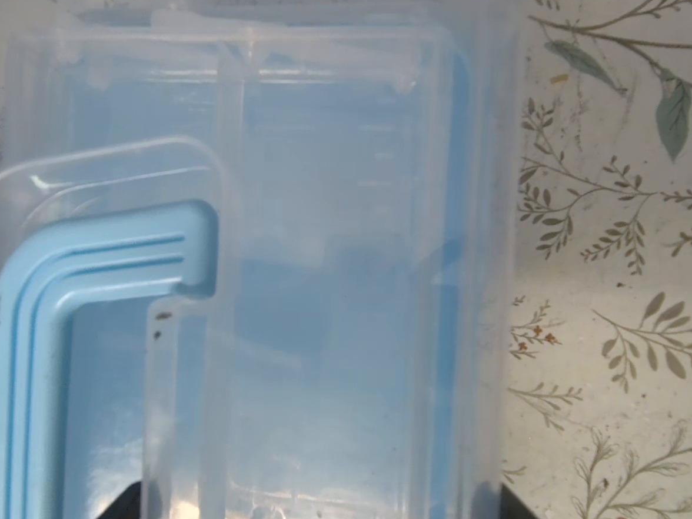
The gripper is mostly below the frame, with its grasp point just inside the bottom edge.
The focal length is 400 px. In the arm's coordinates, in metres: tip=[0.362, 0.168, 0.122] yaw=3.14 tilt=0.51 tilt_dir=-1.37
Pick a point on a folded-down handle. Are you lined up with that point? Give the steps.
Folded-down handle: at (30, 314)
Spot straight below the gripper: (338, 391)
Gap right in the image: about -0.064 m
Gap up in the image: about 0.043 m
Image right, in the arm's axes = (cos(yaw), sin(yaw)) = (cos(3.14), sin(3.14)) = (-1.000, 0.002)
Image up, in the arm's axes = (-sin(yaw), cos(yaw)) = (-0.002, -1.000)
Move = gap right * image right + gap up * image up = -0.064 * (-1.000, 0.002) + 0.043 * (-0.002, -1.000) = (0.064, -0.043) m
New position = tip + move = (0.362, 0.168) + (0.064, -0.043) = (0.426, 0.125) m
Distance to move = sqrt(0.064^2 + (-0.043)^2) = 0.077 m
Lined up (within 0.02 m)? 0.077 >= 0.02, so no
